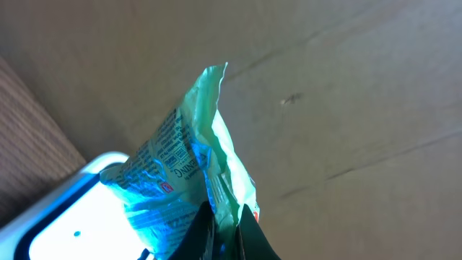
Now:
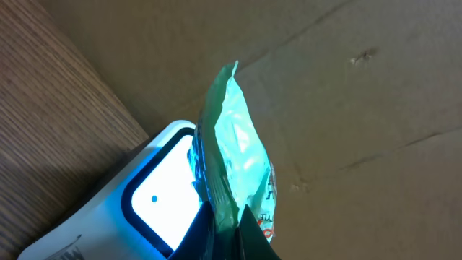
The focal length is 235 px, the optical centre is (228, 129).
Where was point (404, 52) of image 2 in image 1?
[323, 99]
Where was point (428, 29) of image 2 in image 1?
[340, 83]
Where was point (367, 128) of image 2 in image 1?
[295, 162]
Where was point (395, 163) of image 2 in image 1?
[320, 194]
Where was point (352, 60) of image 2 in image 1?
[282, 102]
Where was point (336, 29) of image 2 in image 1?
[267, 75]
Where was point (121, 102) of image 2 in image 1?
[56, 125]
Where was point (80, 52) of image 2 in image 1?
[11, 69]
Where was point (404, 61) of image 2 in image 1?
[323, 106]
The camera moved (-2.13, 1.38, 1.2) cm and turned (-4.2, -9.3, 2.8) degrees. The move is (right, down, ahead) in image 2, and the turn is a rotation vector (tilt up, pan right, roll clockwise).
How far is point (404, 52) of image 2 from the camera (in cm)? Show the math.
In image 1: (323, 99)
Lens distortion: small
With the camera's turn undone = (323, 99) rotated by (4.2, 9.3, -2.8) degrees = (370, 72)
Parallax in x = 370 − 404 = -34 px
Pixels from centre = 370 − 228 = 142 px
Depth = (focal length × move right − pixels from centre × move ahead) ÷ parallax = (235 × (-2.13) − 142 × 1.2) ÷ (-34) = (-500.55 − 170.4) ÷ (-34) = -670.95 ÷ (-34) = 19.7 cm
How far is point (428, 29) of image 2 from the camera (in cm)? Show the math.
In image 1: (340, 83)
Lens distortion: small
With the camera's turn undone = (340, 83) rotated by (4.2, 9.3, -2.8) degrees = (391, 52)
Parallax in x = 391 − 428 = -37 px
Pixels from centre = 391 − 228 = 163 px
Depth = (focal length × move right − pixels from centre × move ahead) ÷ parallax = (235 × (-2.13) − 163 × 1.2) ÷ (-37) = (-500.55 − 195.6) ÷ (-37) = -696.15 ÷ (-37) = 18.8 cm
